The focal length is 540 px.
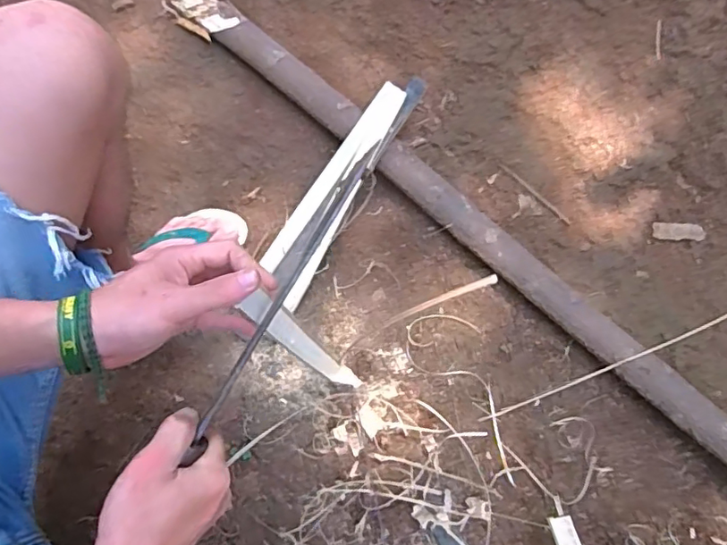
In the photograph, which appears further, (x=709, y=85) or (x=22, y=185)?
(x=709, y=85)

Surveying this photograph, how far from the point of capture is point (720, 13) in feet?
3.338

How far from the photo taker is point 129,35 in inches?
39.10

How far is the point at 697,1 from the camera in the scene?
1.029 meters

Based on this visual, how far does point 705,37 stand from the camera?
1005 millimetres

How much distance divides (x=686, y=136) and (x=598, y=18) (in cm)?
28.8

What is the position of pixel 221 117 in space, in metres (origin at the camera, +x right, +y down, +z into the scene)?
(-0.241, -0.263, 0.927)

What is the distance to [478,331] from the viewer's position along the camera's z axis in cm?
83.1

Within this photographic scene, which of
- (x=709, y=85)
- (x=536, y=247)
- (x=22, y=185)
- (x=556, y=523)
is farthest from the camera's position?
(x=709, y=85)

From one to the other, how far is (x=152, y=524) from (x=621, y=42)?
1.073m

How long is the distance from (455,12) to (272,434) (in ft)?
2.694

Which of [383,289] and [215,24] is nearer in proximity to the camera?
[383,289]

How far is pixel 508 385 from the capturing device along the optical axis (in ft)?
2.631

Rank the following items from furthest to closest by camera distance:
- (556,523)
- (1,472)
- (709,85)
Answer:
(709,85) → (556,523) → (1,472)

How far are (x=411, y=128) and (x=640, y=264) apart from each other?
1.467ft

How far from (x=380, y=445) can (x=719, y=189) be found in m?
0.706

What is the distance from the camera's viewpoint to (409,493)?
0.742 metres

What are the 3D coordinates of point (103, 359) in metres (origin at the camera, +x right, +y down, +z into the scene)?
(-0.179, 0.060, 0.379)

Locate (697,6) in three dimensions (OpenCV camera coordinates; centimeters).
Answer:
(63.7, -50.8, 102.5)

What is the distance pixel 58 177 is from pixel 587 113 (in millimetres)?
855

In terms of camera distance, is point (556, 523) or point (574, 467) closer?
point (556, 523)

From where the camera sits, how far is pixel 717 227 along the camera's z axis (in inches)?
35.18

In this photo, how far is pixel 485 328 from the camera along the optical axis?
834mm
